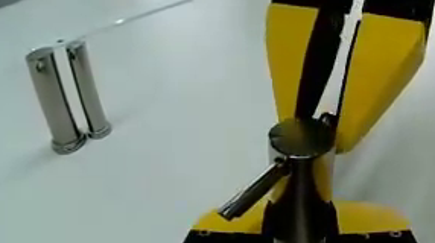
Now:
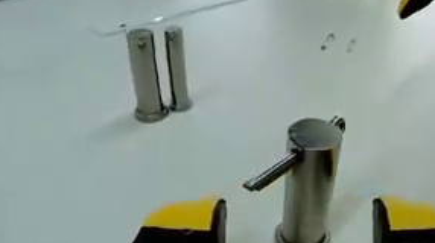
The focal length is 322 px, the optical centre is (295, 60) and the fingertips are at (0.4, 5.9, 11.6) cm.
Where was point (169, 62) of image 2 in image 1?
[76, 83]
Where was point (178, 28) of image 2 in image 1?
[81, 43]
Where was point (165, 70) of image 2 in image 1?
[73, 93]
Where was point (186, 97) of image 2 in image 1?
[103, 121]
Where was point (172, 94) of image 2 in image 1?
[87, 120]
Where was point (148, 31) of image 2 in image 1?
[48, 50]
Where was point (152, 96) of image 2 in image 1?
[65, 124]
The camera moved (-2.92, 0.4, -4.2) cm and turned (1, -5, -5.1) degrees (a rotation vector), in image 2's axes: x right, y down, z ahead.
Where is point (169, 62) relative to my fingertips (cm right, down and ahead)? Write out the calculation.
Match in image 1: (76, 83)
Lens distortion: too large to triangulate
Estimated depth ~ 21.7 cm
Right of the camera ~ -9.0 cm
Down from the camera ~ 0.1 cm
Offset = (right, down, depth) - fingertips = (-9.0, 0.1, 21.7) - (0.4, 5.9, 11.6) = (-9.4, -5.8, 10.1) cm
Between the fingers? no
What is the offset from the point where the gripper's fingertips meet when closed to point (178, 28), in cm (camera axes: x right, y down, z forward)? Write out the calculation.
Match in image 1: (81, 43)
Lens distortion: too large to triangulate
Estimated depth ~ 21.4 cm
Right of the camera ~ -8.1 cm
Down from the camera ~ -2.3 cm
Offset = (right, down, depth) - fingertips = (-8.1, -2.3, 21.4) - (0.4, 5.9, 11.6) = (-8.5, -8.2, 9.8) cm
Between the fingers? no
